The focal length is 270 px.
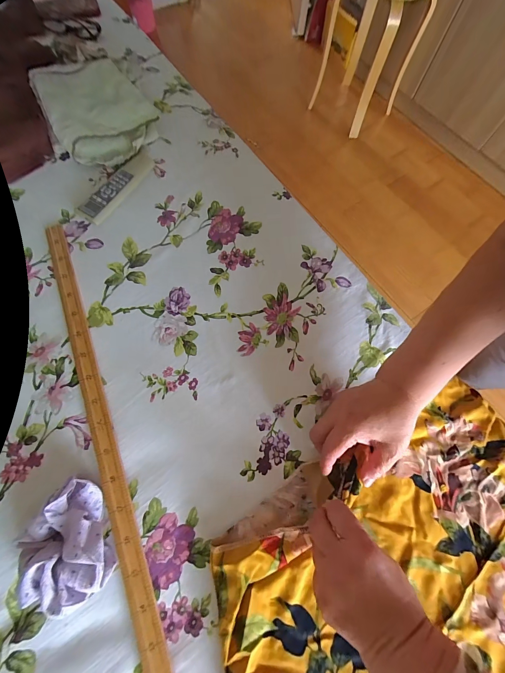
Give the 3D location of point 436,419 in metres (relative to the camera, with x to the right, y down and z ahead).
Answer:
(0.241, 0.108, 0.356)

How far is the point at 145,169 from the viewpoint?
1.585 ft

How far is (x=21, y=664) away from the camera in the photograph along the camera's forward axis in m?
0.278

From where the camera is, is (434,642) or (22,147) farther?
(22,147)

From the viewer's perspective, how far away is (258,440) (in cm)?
35.3

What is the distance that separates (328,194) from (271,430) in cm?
116.3

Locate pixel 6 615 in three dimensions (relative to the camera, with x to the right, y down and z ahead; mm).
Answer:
(-264, 300, 292)

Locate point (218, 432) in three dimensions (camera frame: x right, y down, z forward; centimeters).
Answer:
(-4.5, 12.4, 35.4)

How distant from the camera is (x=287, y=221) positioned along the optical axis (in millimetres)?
480

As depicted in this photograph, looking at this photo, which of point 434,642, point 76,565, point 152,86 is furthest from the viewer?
point 152,86

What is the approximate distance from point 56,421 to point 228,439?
0.225 meters

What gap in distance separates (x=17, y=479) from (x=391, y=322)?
1.802 ft

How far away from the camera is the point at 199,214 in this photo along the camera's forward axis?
46.5cm

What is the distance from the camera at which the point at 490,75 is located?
0.998m

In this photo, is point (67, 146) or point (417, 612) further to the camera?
point (67, 146)

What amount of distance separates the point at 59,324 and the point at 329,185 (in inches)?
48.66

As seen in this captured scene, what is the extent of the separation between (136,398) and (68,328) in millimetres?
146

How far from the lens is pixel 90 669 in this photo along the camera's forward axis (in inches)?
10.90

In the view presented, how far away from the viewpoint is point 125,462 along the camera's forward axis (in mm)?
338

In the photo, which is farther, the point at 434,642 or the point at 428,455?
the point at 428,455

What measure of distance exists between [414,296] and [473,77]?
859mm

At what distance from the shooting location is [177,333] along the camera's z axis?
0.396m

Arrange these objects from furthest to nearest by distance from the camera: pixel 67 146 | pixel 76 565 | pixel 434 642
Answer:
pixel 67 146 → pixel 76 565 → pixel 434 642
